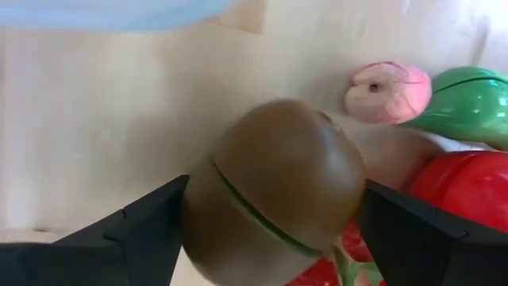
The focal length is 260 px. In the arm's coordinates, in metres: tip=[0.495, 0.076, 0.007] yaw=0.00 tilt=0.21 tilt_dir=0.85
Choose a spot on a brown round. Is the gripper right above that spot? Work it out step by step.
Brown round: pixel (237, 151)
Going straight down, the gripper lands at: (279, 187)
Offset right in the picture ~ -0.019 m
Offset up in the picture ~ 0.022 m
Picture right, in the arm's axes = (cos(yaw), sin(yaw)) = (cos(0.00), sin(0.00)) = (1.000, 0.000)
Picture up, in the arm's axes = (-sin(yaw), cos(yaw)) = (0.000, 1.000)
Move = offset right * picture right + offset up * picture up = -0.019 * (1.000, 0.000) + 0.022 * (0.000, 1.000) = (-0.019, 0.022) m
Target = tip + move = (0.495, 0.076) + (-0.019, 0.022) = (0.476, 0.098) m
Distance to move = sqrt((-0.019)**2 + 0.022**2) = 0.029 m
Lined up (within 0.02 m)? 0.029 >= 0.02, so no
